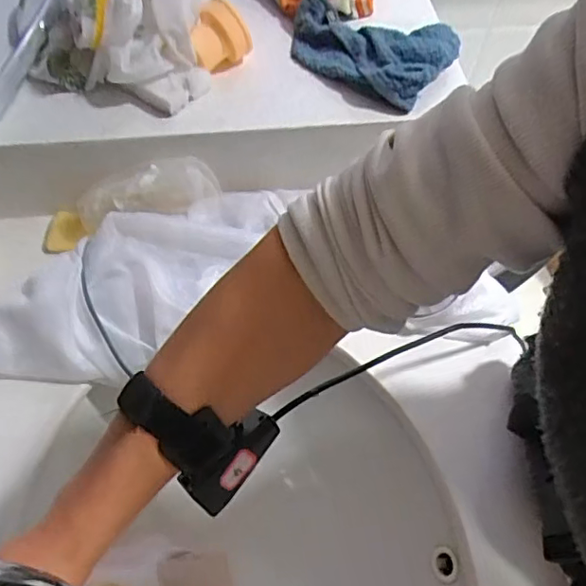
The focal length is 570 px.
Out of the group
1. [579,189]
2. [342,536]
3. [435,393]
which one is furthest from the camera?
[435,393]

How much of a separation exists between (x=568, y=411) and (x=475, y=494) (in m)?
0.185

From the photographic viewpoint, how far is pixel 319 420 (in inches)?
19.59

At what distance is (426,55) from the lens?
575 mm

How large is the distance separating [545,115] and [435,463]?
0.338 metres

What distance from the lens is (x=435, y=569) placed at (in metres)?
0.456

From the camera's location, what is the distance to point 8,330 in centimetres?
48.2

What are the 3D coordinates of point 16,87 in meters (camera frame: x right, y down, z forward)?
(-0.269, -0.196, 0.555)

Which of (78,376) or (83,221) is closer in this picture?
(78,376)

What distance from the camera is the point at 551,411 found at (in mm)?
335

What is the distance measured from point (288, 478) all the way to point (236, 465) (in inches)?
5.73

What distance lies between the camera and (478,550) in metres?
0.457

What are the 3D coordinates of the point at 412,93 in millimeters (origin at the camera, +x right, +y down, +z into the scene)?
(112, -187, 563)

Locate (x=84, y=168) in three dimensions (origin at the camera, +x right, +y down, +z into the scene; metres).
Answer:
(-0.204, -0.119, 0.557)

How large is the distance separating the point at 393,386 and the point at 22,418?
12.98 inches

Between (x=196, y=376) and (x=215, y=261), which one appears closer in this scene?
(x=196, y=376)

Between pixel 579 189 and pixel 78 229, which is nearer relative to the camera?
pixel 579 189

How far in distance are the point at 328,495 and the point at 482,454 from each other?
0.447 feet

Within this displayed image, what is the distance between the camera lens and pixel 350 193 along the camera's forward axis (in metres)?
0.286

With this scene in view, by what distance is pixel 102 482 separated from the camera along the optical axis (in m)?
0.299

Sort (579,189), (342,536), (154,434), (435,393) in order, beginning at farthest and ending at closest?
(435,393) → (342,536) → (154,434) → (579,189)

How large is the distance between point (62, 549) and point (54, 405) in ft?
0.707

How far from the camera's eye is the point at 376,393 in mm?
512
